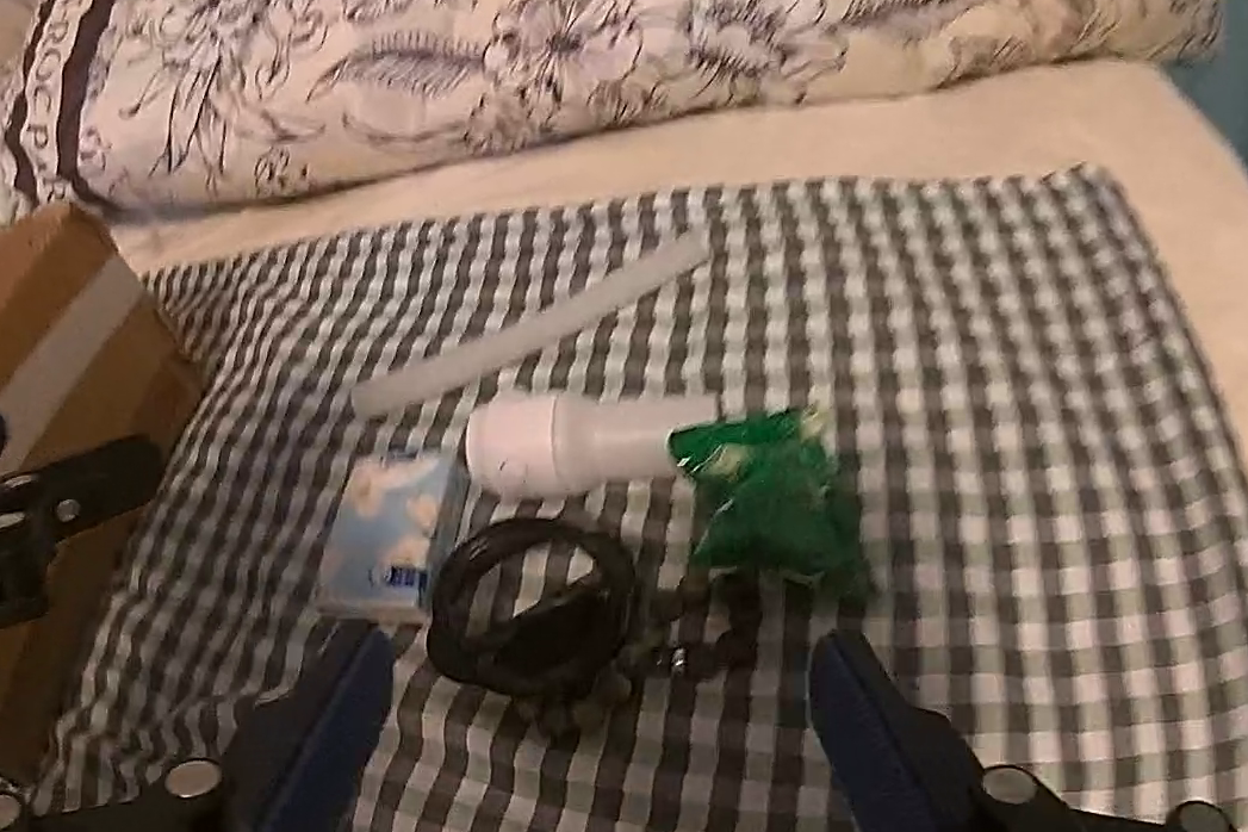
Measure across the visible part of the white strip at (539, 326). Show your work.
Actual size: about 19.8 cm
Opposite edges: (355, 412), (710, 248)
Apparent size = sqrt((710 - 355)^2 + (412 - 248)^2) = 391 px
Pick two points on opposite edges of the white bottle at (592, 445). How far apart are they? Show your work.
Actual size: about 3.4 cm
Opposite edges: (591, 399), (594, 486)
Apparent size = sqrt((594 - 591)^2 + (486 - 399)^2) = 87 px
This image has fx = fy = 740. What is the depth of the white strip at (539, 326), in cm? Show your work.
Depth = focal length * actual size / apparent size = 740 * 19.8 / 391 = 37.5 cm
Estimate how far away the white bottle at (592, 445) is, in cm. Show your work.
Depth = focal length * actual size / apparent size = 740 * 3.4 / 87 = 28.9 cm
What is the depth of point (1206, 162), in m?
0.327
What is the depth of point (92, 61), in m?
0.472
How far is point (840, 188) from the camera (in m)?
0.361
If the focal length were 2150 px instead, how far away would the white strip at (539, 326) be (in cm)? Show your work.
Depth = focal length * actual size / apparent size = 2150 * 19.8 / 391 = 108.9 cm
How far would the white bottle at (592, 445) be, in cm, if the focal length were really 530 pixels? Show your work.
Depth = focal length * actual size / apparent size = 530 * 3.4 / 87 = 20.7 cm
